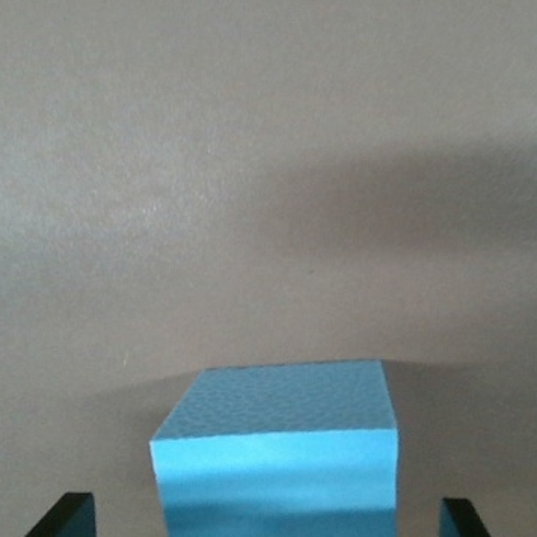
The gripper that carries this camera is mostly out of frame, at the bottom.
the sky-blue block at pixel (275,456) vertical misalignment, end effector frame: 3.3 centimetres up
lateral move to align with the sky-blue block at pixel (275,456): 0.4 centimetres to the right
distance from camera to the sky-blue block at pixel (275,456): 13.1 centimetres
